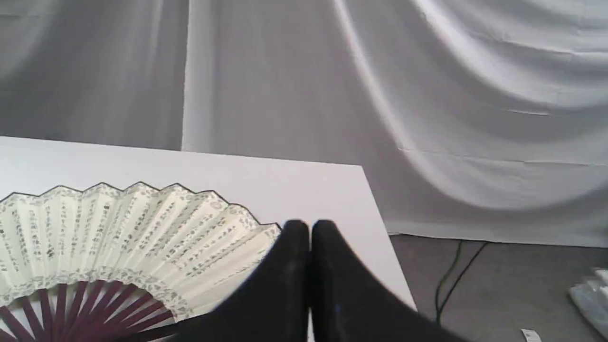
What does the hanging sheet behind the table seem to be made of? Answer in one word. Fabric
How far from the camera would you say the fan seen at (118, 238) is? Answer in a sentence. The fan seen at (118, 238) has a depth from the camera of 2 feet.
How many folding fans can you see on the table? Just one
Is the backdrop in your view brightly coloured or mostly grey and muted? The backdrop looks mostly grey and muted.
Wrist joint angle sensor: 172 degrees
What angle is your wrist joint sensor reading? 172 degrees
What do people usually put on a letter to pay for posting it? A postage stamp
